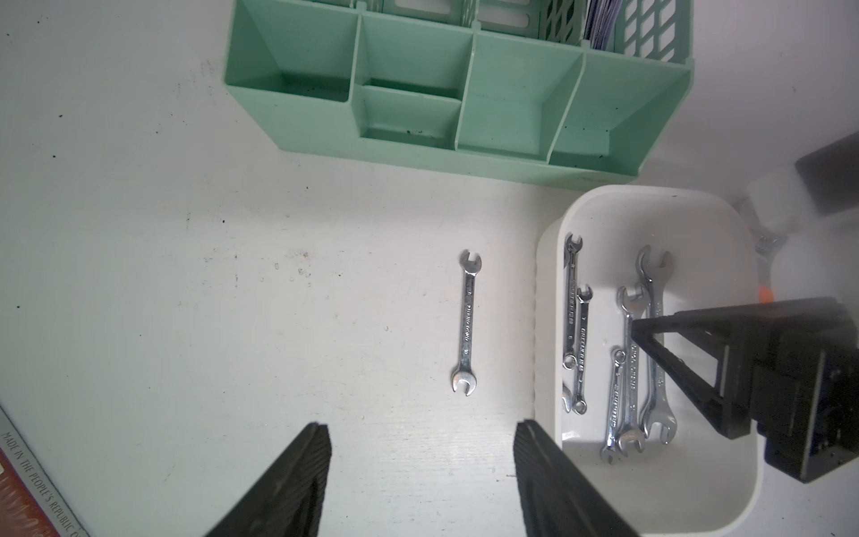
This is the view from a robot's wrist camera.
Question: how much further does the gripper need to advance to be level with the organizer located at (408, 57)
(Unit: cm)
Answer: 22 centimetres

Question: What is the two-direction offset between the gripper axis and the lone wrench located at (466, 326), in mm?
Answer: right by 38 millimetres; down by 87 millimetres

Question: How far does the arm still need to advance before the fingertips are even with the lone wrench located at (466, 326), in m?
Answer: 0.16 metres

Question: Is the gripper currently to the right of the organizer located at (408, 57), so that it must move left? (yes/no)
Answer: yes

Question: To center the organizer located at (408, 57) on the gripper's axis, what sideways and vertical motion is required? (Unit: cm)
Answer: left by 1 centimetre; up by 12 centimetres

